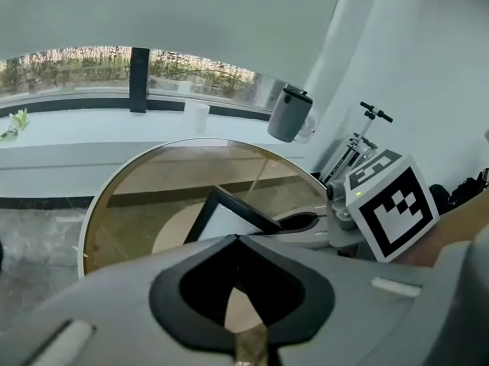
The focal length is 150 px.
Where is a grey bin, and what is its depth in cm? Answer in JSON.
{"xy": [293, 106], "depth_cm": 79.6}
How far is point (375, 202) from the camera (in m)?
0.08
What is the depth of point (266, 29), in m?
0.60
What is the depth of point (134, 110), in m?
0.64
